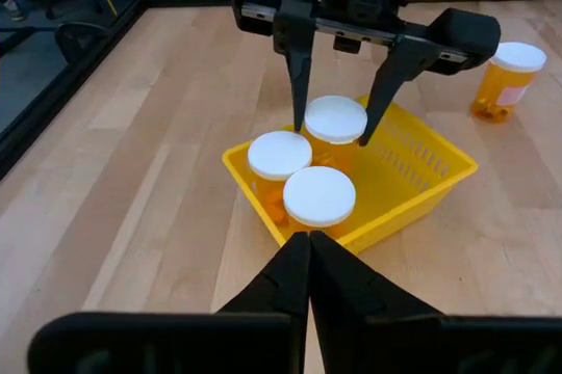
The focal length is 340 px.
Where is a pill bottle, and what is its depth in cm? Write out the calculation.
Position in the image: (335, 115)
Edges: (304, 124), (357, 138)
Apparent span = √((357 − 304)² + (138 − 124)²) = 55 px
Physical span ≈ 3.8 cm
Depth = focal length × physical span ÷ apparent span = 340 × 3.8 ÷ 55 = 23.5 cm
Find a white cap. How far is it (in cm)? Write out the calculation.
Position in the image: (320, 190)
Edges: (283, 196), (355, 196)
Apparent span = 355 − 283 = 72 px
Physical span ≈ 4.3 cm
Depth = focal length × physical span ÷ apparent span = 340 × 4.3 ÷ 72 = 20.3 cm
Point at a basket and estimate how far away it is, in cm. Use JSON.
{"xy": [410, 167], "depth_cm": 28.5}
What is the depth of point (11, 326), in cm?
22.6
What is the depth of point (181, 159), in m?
0.331
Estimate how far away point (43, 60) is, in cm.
245.5
